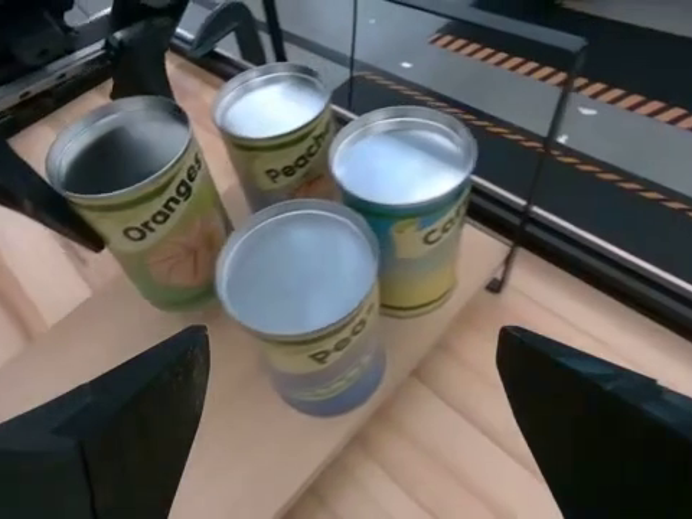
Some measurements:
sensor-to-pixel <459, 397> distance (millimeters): 295
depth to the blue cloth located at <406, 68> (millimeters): blue cloth not found
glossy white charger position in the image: not found
